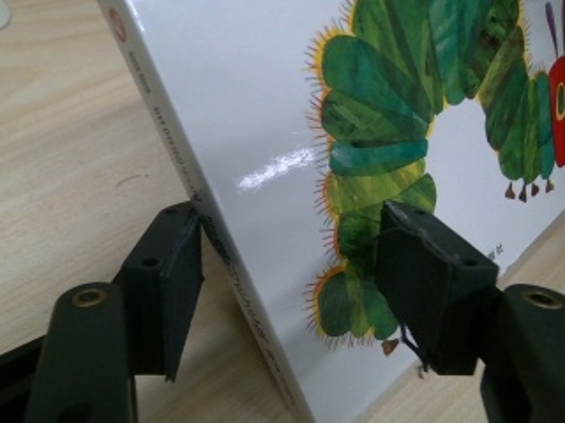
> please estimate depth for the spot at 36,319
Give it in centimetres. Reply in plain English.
Along the camera's viewing axis, the spot at 36,319 is 11.2 centimeters out.
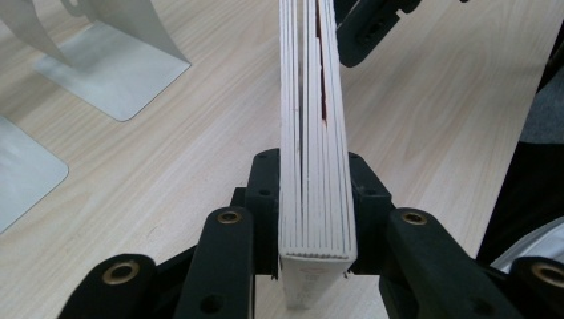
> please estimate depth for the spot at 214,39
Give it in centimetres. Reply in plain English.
Along the camera's viewing axis, the spot at 214,39 is 29.5 centimeters out.
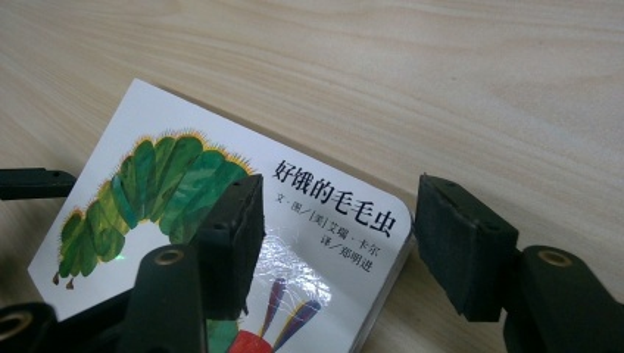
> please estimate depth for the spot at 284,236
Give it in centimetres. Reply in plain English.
Along the camera's viewing axis, the spot at 284,236 is 12.8 centimeters out.
